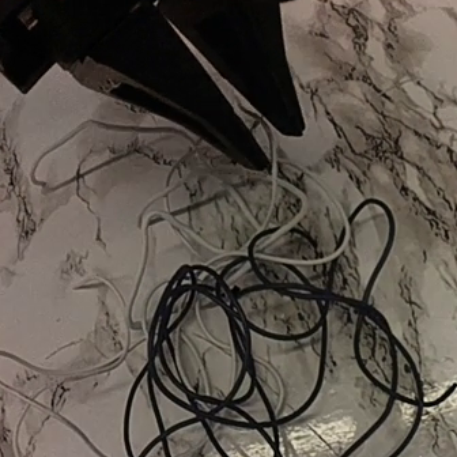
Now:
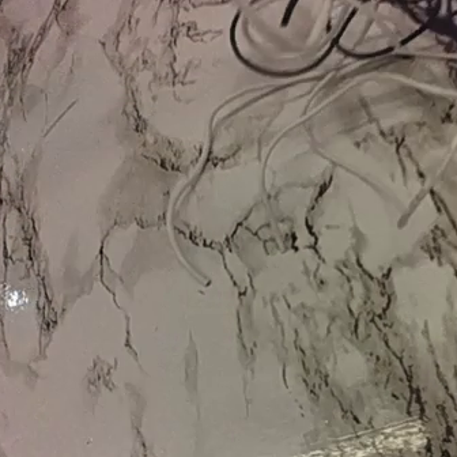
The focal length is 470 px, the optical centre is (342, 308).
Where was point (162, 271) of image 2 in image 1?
[130, 182]
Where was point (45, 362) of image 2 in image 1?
[23, 261]
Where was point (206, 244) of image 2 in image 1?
[166, 161]
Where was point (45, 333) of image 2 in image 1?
[24, 238]
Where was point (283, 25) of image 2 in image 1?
hidden
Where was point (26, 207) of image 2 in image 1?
[9, 144]
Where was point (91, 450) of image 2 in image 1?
[60, 325]
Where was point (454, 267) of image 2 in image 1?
[349, 171]
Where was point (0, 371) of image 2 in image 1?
out of view
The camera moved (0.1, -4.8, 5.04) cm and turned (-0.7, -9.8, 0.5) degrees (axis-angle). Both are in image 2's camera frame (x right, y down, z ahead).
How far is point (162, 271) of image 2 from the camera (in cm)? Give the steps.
Same point in image 1: (130, 182)
Lens distortion: too large to triangulate
Depth ≈ 16.4 cm
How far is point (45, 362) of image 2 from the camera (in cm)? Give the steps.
Same point in image 1: (23, 261)
Lens distortion: too large to triangulate
Depth ≈ 17.1 cm
